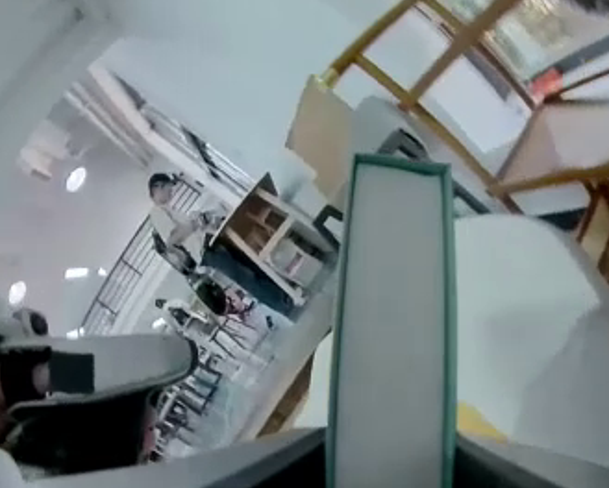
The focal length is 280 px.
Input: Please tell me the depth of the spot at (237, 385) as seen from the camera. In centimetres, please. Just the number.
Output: 223.2
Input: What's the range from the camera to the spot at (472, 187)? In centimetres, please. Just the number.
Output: 81.7
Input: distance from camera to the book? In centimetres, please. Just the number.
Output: 7.7
